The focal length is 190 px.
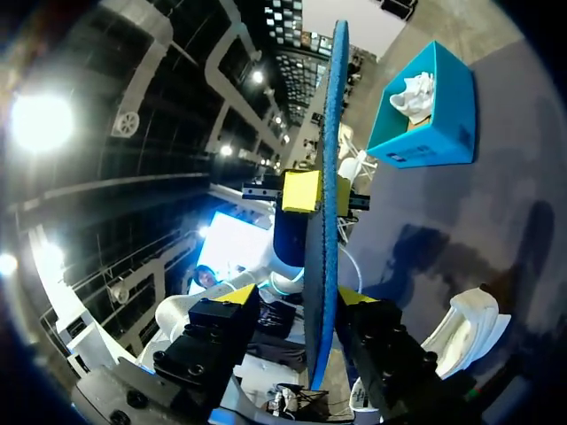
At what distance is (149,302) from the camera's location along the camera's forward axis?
14.828 feet

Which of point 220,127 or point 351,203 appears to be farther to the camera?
point 220,127

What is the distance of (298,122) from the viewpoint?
288.63 inches

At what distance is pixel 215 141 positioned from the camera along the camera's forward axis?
218.87 inches

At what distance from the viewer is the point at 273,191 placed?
0.188m

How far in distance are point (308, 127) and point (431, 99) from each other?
6.950 meters

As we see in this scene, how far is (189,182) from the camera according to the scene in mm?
5229

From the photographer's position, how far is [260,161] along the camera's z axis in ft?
24.538

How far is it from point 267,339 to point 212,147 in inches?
228.06

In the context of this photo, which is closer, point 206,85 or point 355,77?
point 206,85

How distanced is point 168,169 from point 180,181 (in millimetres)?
648

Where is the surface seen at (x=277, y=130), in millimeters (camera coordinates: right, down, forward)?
(-794, -3791, 7478)

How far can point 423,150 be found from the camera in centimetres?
34.8

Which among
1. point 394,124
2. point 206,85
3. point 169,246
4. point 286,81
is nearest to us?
point 394,124

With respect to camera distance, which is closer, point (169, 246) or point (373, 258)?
point (373, 258)

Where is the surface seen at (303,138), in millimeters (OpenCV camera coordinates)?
(283, -3014, 6662)

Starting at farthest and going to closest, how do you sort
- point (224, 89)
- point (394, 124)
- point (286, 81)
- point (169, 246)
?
1. point (286, 81)
2. point (169, 246)
3. point (224, 89)
4. point (394, 124)

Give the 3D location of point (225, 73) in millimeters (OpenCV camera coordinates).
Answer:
(-2257, -4634, 4319)

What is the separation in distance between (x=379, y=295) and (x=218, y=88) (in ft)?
21.234

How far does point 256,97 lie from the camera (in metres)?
6.176

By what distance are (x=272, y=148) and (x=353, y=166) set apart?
6.638 meters

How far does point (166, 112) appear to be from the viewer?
3.351m

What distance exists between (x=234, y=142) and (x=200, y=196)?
237.6 centimetres
